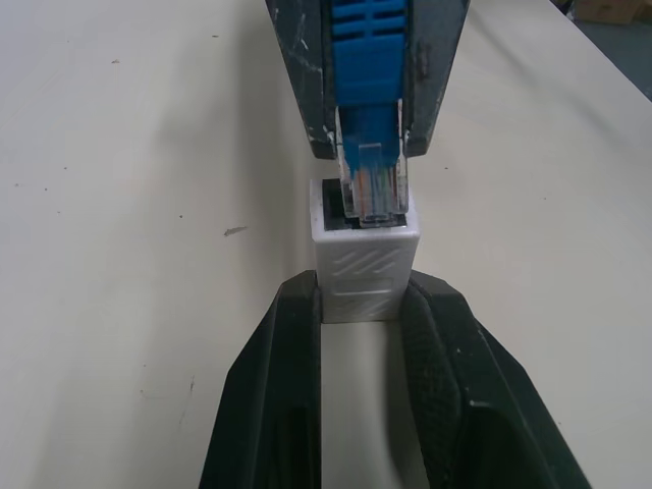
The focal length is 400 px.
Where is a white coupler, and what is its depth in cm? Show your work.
Position in the image: (365, 268)
Edges: (315, 252), (417, 246)
Span in pixels = √((417 − 315)² + (252 − 246)²) = 102 px
Physical span ≈ 2.0 cm
Depth = focal length × physical span ÷ span in pixels = 400 × 2.0 ÷ 102 = 7.8 cm
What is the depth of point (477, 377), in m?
0.061
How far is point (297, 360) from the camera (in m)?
0.065
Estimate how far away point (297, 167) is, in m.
0.140
